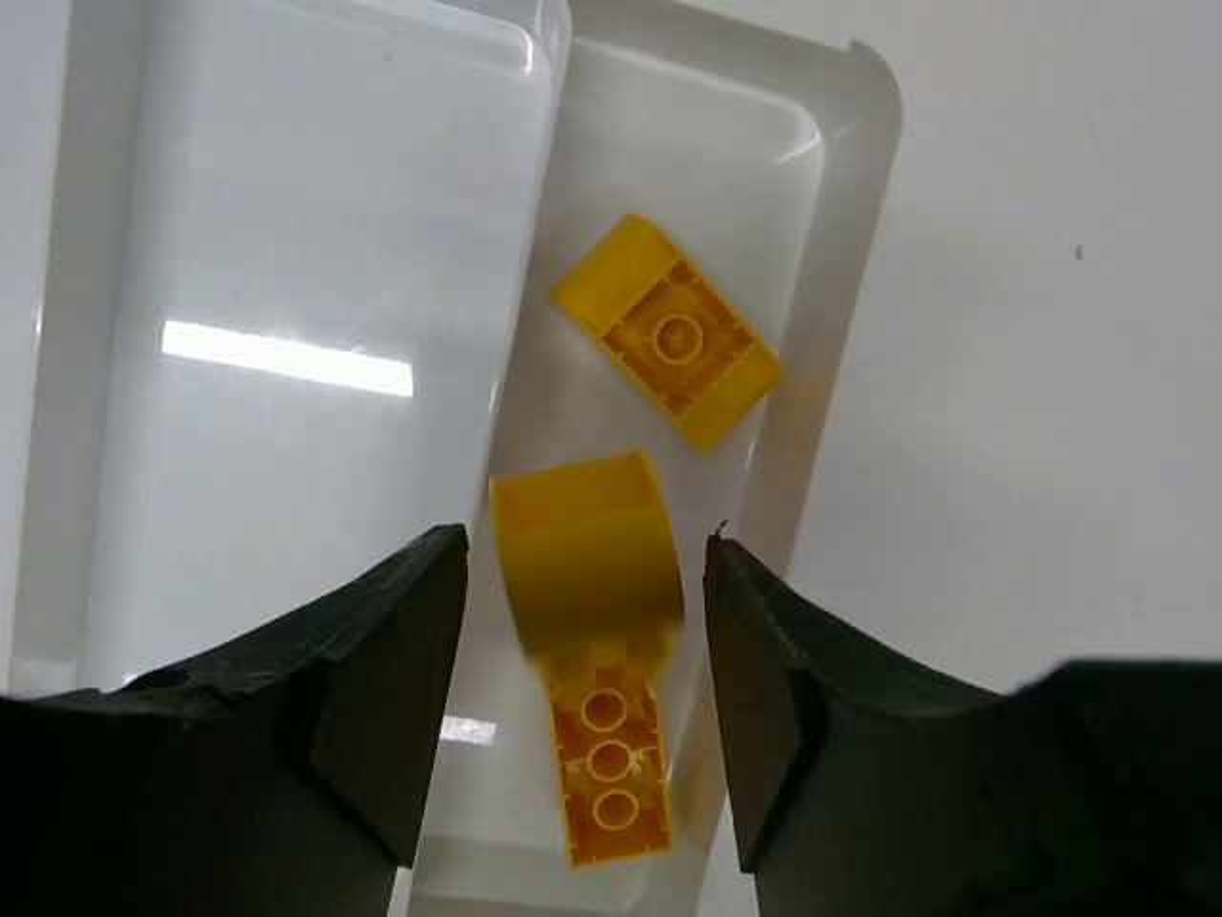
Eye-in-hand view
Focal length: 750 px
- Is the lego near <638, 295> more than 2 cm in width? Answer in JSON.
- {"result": true}
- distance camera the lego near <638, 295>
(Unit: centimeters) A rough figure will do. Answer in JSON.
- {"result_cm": 19}
